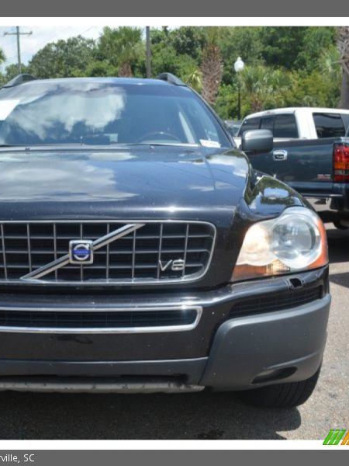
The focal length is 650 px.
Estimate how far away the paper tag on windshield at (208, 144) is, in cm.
394.2
